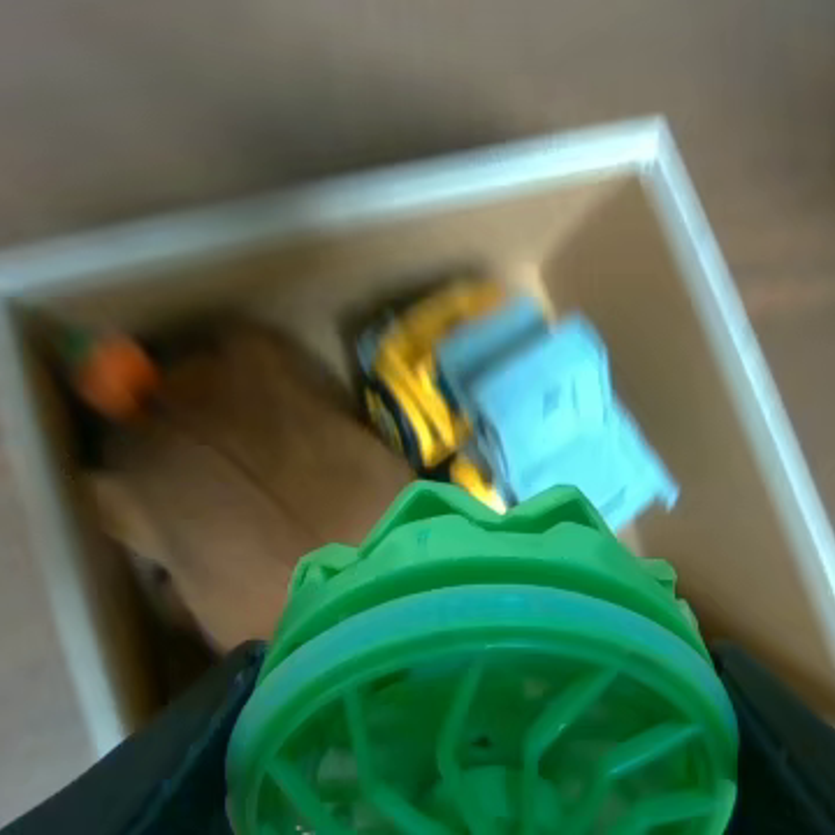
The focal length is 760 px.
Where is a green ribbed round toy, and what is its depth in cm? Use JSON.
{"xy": [485, 699], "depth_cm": 7.2}
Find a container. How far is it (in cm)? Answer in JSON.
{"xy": [564, 209], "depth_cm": 24.4}
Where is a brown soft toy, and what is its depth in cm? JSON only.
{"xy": [249, 476], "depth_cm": 18.9}
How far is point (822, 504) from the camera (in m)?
0.341
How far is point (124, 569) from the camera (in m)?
0.233
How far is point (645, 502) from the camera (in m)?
0.236
